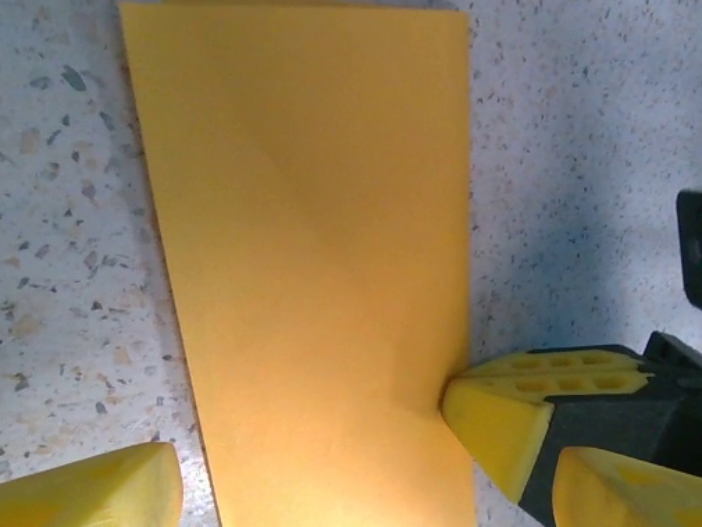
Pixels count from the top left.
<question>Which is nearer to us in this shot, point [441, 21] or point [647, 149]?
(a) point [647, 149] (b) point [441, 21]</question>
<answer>(b)</answer>
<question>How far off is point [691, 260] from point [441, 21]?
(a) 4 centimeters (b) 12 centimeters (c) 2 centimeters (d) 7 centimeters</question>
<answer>(b)</answer>
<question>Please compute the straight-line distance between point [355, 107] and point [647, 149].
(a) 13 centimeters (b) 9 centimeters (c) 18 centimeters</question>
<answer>(c)</answer>
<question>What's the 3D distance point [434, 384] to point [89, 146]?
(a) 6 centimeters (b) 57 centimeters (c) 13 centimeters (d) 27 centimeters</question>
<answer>(c)</answer>
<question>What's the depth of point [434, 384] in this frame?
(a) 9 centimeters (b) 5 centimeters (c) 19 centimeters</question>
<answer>(c)</answer>
